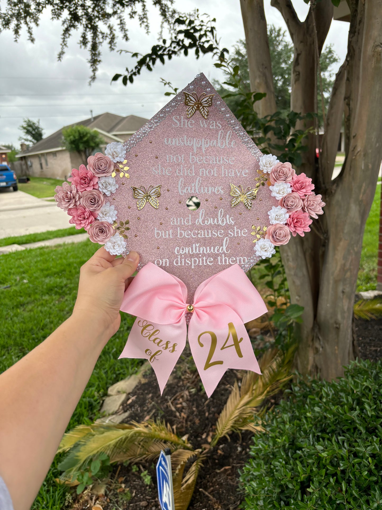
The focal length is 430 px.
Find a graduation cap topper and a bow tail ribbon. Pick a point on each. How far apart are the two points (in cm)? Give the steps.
Graduation cap topper: at (190, 229), depth ≈ 63.2 cm
Bow tail ribbon: at (204, 324), depth ≈ 62.8 cm
Difference across the image ≈ 14.0 cm
Depth difference = 63.2 - 62.8 = 0.4 cm
Distance = √(difference across the image² + depth difference²) = √(14.0² + 0.4²) = 14.0 cm
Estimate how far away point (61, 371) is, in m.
0.532
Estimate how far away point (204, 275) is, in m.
0.643
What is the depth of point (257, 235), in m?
0.641
